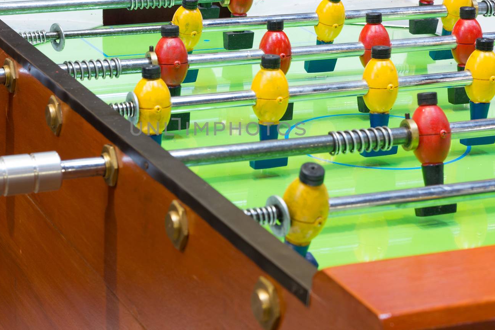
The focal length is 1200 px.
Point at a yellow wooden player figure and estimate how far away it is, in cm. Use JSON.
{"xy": [270, 103], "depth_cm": 122.2}
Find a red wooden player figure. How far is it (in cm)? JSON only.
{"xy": [432, 147], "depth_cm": 113.1}
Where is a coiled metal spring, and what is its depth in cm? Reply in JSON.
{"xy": [362, 140], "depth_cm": 110.9}
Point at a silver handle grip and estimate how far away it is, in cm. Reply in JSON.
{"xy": [1, 176], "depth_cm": 98.5}
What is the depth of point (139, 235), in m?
1.013
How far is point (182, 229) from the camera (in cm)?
94.1
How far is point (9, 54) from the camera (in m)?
1.235
